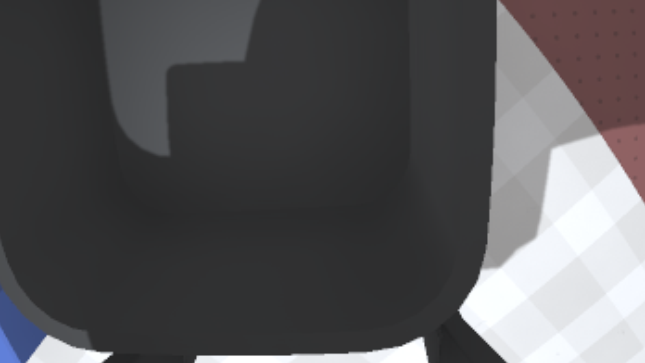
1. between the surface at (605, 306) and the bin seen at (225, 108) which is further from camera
surface at (605, 306)
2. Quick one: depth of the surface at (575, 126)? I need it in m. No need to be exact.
0.16
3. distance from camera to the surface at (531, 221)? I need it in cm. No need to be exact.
17
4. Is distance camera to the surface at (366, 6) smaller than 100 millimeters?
no
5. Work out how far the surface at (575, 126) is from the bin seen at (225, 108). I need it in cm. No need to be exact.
12
